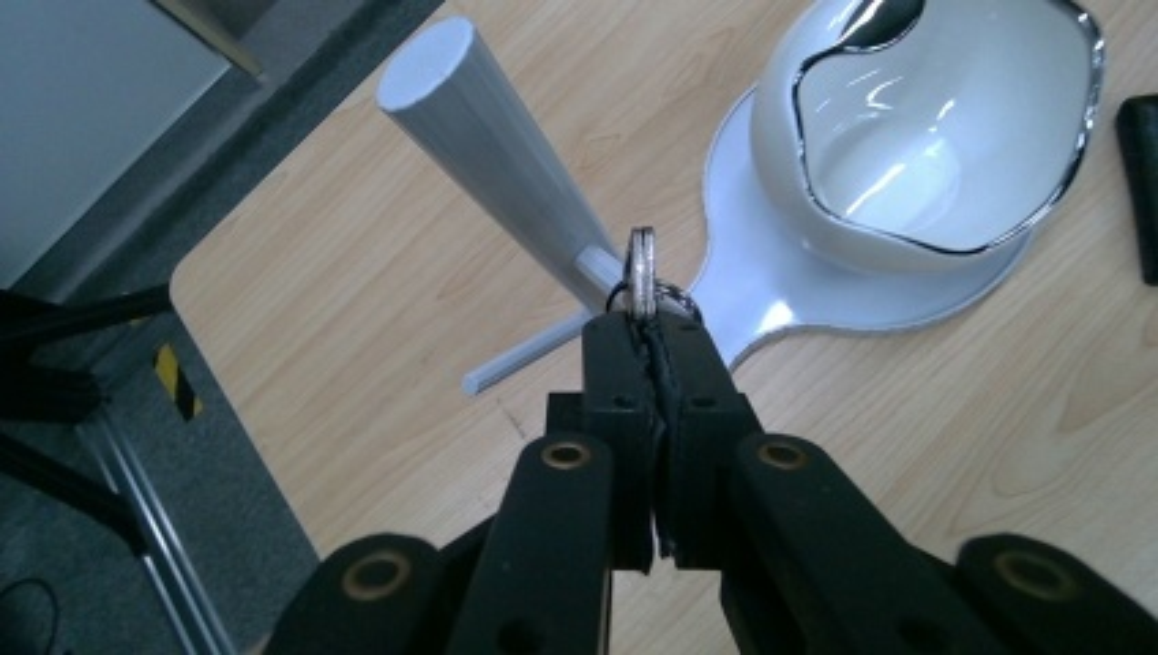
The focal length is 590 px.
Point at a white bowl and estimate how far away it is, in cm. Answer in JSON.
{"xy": [921, 129], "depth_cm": 30.7}
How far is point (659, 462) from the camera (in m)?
0.082
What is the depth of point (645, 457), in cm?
7.9
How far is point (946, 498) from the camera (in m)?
0.281
